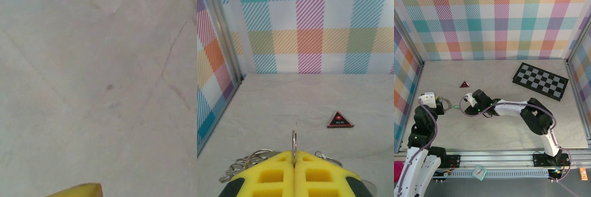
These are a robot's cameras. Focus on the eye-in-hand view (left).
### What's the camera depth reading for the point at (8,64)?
About 22.6 cm.

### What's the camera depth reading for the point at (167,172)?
About 17.1 cm.

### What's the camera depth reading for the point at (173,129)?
About 17.5 cm.

